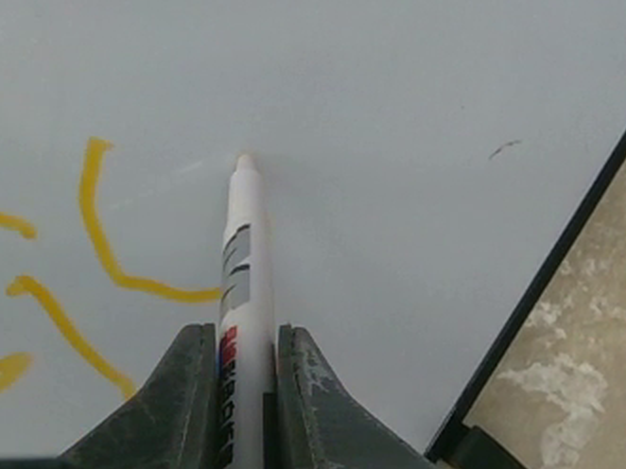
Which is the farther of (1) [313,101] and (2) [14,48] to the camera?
(1) [313,101]

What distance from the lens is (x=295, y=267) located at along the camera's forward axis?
18.5 cm

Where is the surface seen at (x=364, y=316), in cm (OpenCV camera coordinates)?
(1.2, 1.9, 19.3)

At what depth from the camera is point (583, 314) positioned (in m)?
0.28

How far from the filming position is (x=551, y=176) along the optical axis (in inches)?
8.20

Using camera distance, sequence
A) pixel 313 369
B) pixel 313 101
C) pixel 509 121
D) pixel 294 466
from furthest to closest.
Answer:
pixel 509 121, pixel 313 101, pixel 313 369, pixel 294 466

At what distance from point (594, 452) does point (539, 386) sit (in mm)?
26

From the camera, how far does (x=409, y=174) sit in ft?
0.62

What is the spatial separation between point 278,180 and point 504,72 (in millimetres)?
61

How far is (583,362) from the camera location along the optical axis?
27.4 centimetres

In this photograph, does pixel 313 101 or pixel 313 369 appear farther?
pixel 313 101

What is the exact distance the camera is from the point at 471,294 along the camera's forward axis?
0.21 metres

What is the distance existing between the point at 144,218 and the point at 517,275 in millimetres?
97

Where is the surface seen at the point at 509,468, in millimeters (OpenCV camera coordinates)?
(57, 68, 245)

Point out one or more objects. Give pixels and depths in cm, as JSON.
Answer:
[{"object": "white marker", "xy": [239, 243], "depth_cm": 15.3}]

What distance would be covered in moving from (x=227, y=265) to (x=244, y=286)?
1.1 centimetres

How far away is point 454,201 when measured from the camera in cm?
19.6

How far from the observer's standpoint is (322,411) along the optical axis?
100 millimetres
